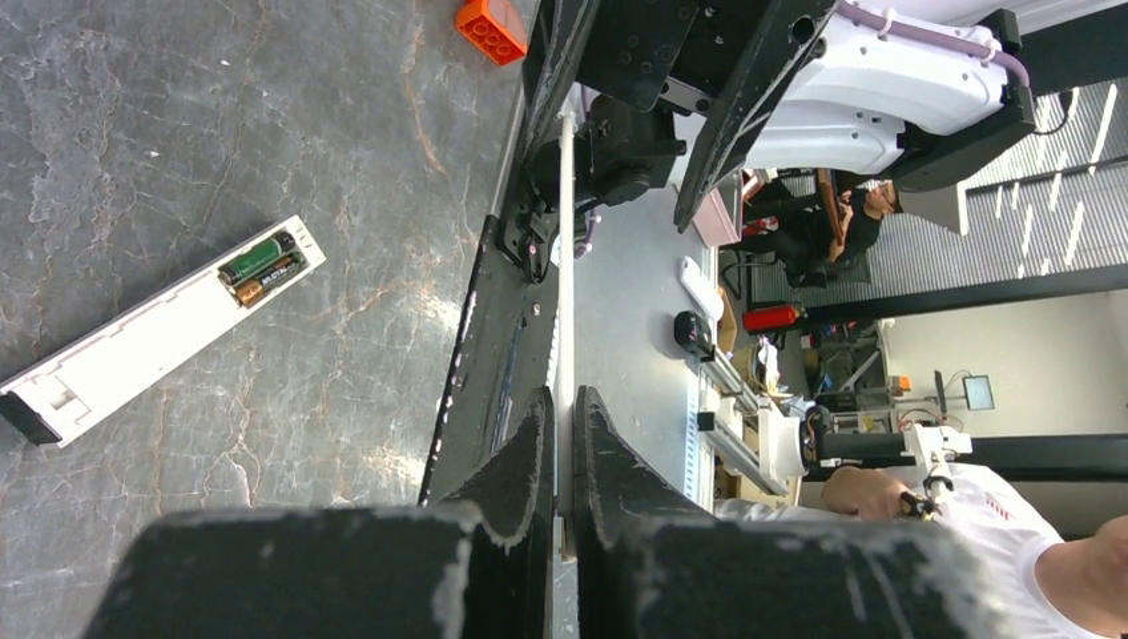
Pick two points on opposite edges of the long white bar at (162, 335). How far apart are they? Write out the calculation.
Physical size ~ 3.0 cm
Edge pixels: (143, 302), (180, 364)
Apparent size = sqrt((180 - 143)**2 + (364 - 302)**2) = 72 px
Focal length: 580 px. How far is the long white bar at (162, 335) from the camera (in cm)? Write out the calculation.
Distance = focal length * physical size / apparent size = 580 * 3.0 / 72 = 24.2 cm
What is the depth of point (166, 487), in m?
0.26
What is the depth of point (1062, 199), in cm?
370.2
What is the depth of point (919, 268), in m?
4.01
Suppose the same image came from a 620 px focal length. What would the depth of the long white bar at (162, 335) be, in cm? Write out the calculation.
Distance = focal length * physical size / apparent size = 620 * 3.0 / 72 = 25.8 cm
